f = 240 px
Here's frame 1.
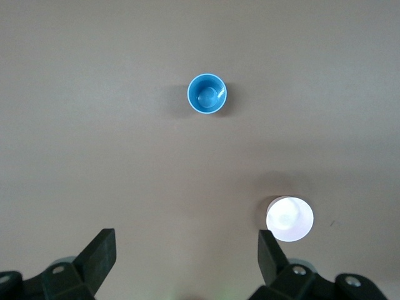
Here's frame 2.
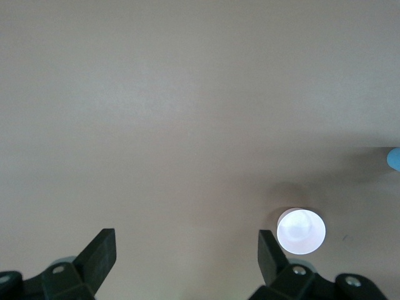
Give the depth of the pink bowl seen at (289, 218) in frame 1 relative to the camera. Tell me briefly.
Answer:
Looks like 65.0 centimetres.
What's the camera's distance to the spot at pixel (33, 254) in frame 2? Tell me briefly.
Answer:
I'd say 71.0 centimetres.
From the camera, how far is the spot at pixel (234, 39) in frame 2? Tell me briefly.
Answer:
It's about 58.6 centimetres away.
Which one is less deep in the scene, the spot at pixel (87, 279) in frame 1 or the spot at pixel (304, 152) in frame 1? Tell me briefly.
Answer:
Should be the spot at pixel (87, 279) in frame 1.
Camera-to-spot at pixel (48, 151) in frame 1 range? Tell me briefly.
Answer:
Roughly 64.6 centimetres from the viewpoint.
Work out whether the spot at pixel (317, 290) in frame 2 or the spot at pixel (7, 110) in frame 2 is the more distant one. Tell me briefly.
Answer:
Farther: the spot at pixel (7, 110) in frame 2
